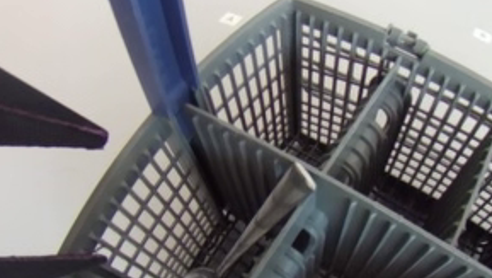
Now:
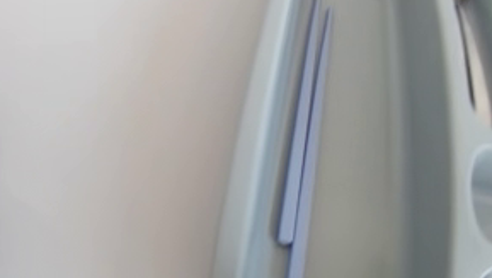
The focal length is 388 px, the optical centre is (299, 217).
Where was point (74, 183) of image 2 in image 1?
out of view
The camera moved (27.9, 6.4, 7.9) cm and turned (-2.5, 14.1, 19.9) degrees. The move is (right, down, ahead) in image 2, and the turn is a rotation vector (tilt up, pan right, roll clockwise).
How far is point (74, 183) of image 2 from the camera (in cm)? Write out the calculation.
In image 1: out of view, so can't triangulate
Depth ≈ 16.7 cm
